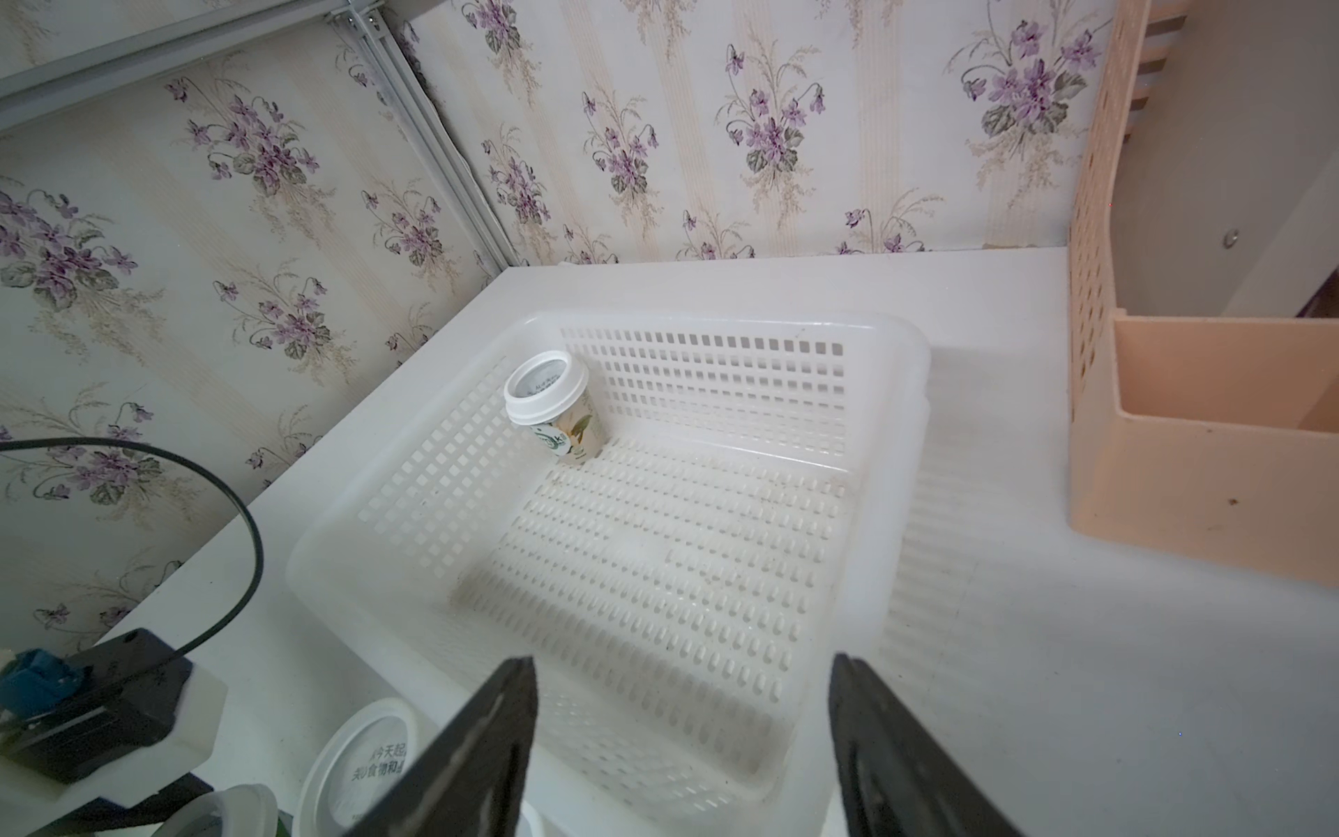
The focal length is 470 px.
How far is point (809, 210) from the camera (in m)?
0.555
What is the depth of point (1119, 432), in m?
0.206
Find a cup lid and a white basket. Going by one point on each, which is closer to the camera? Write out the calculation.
Cup lid: pixel (546, 385), depth: about 39.3 cm
White basket: pixel (685, 568), depth: about 32.5 cm
Depths: 32.5 < 39.3
Answer: white basket
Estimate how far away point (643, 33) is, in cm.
52.6
